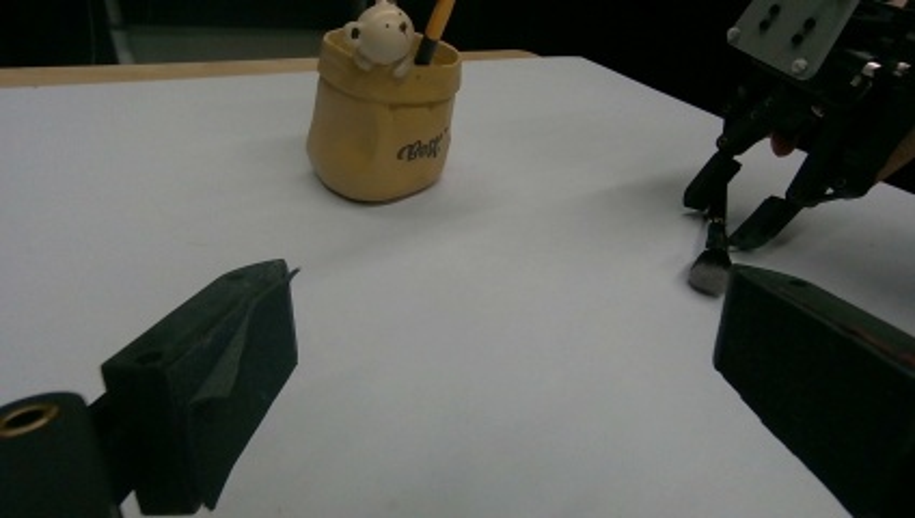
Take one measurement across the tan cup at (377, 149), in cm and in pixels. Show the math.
True size ~ 7.3 cm
Opposite edges: (369, 202), (390, 65)
Size in pixels = sqrt((390 - 369)**2 + (202 - 65)**2) = 139 px
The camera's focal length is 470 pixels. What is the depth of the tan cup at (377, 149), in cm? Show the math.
Depth = focal length * true size / size in pixels = 470 * 7.3 / 139 = 24.7 cm
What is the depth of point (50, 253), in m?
0.20
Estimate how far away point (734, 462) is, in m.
0.18
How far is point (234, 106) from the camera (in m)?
0.34
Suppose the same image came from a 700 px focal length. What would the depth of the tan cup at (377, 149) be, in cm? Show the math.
Depth = focal length * true size / size in pixels = 700 * 7.3 / 139 = 36.8 cm
